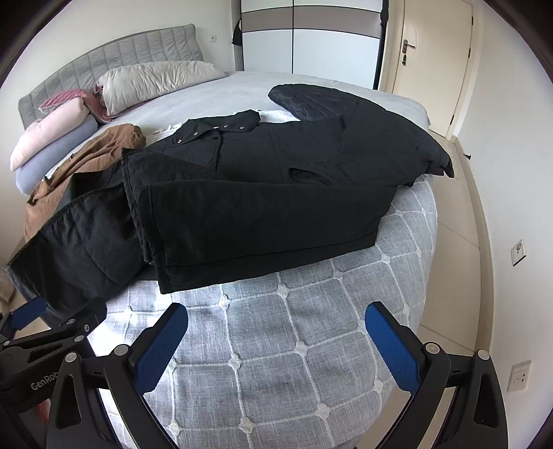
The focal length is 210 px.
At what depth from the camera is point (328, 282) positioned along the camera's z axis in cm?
23.4

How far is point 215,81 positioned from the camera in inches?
44.38

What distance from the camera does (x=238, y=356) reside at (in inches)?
7.38

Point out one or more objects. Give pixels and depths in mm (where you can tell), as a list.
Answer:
- quilted bedspread (277, 363): 181 mm
- black padded coat (263, 214)

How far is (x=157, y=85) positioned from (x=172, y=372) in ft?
5.110

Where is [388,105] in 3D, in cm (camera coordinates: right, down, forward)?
(51.8, -63.0, 72.7)

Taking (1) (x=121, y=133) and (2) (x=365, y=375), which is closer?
(2) (x=365, y=375)

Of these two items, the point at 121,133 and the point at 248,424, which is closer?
the point at 248,424

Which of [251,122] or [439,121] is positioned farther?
[439,121]

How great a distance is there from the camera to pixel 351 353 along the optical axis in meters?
0.180

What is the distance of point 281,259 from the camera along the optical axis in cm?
20.5

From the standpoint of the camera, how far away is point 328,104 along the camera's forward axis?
0.503 meters

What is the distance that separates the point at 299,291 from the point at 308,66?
229.5cm

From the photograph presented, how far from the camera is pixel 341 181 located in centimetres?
28.9

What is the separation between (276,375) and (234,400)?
49mm

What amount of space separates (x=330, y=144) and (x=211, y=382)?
17.39 inches

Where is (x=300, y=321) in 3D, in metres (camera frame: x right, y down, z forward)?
(0.026, 0.082, 0.210)

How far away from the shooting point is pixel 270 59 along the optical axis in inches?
67.42
